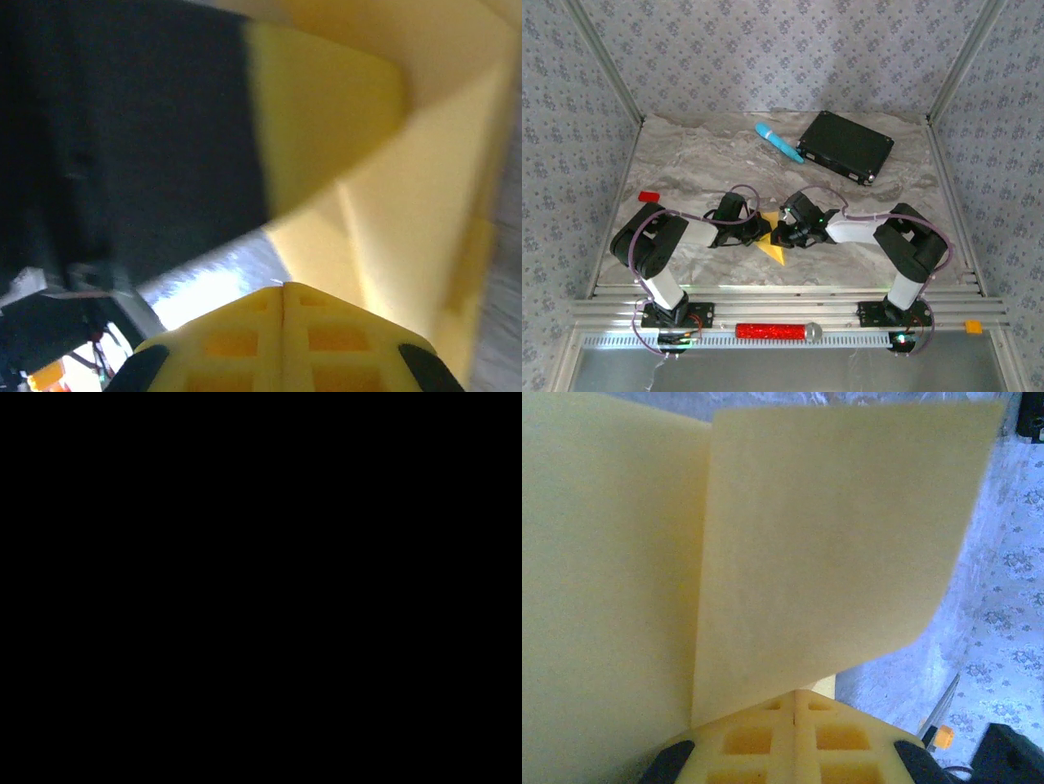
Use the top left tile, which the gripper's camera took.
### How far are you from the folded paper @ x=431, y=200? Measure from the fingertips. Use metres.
Approx. 0.044 m.

